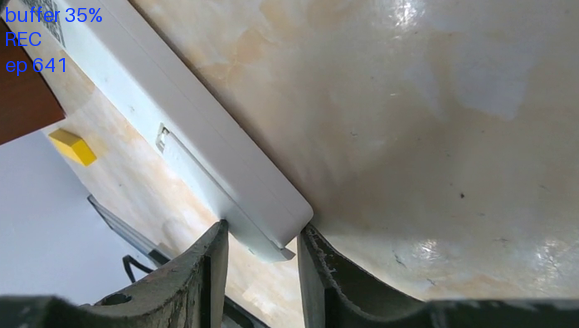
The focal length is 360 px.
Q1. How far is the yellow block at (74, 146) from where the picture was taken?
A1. It's 0.328 m away.

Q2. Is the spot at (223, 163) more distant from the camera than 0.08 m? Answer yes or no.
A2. yes

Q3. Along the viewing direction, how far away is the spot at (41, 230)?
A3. It's 0.548 m away.

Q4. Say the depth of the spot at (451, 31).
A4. 0.067 m or so.

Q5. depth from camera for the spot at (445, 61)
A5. That's 0.071 m.

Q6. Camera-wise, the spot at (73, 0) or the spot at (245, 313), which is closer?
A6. Looks like the spot at (73, 0).

